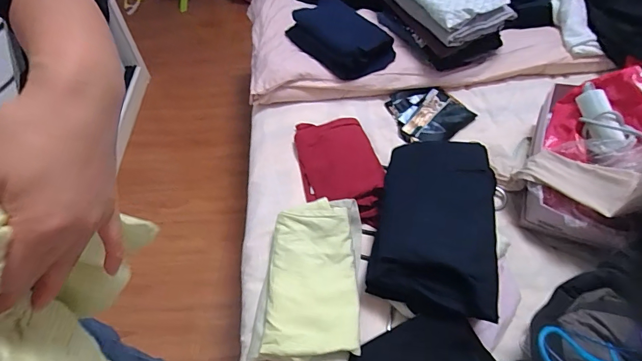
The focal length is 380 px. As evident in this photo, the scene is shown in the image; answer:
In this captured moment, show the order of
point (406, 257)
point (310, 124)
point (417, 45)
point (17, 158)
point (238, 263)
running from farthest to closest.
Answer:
point (238, 263) → point (417, 45) → point (310, 124) → point (406, 257) → point (17, 158)

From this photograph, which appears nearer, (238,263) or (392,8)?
(392,8)

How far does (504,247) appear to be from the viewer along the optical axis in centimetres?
67.5

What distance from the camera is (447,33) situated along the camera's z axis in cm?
89.6

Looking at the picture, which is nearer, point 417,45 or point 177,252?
point 417,45

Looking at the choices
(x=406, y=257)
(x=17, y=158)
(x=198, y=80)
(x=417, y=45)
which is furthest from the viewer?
(x=198, y=80)

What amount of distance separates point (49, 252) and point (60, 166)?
0.166 feet

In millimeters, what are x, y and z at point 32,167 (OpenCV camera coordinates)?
(-145, -7, 193)

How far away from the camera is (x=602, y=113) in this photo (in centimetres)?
69.3

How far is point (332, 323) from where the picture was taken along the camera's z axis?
0.600m

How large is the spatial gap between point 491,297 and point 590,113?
1.373 ft

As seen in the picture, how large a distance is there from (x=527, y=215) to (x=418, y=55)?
0.506 metres

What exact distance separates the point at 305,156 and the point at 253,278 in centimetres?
29.1

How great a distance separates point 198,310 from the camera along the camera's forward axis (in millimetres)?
1133

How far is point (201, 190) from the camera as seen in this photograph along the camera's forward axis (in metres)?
1.434

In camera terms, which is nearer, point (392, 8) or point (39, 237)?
point (39, 237)

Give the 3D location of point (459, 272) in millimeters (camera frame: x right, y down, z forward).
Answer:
(205, 136, 566)

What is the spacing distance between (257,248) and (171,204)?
0.762 metres

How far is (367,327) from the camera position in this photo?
646 millimetres

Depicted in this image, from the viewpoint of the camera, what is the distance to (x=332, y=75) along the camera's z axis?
95.6 cm

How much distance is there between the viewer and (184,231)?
4.317ft

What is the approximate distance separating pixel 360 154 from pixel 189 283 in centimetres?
73.6

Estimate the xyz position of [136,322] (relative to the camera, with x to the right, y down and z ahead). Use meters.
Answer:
(-0.525, 0.403, 1.089)
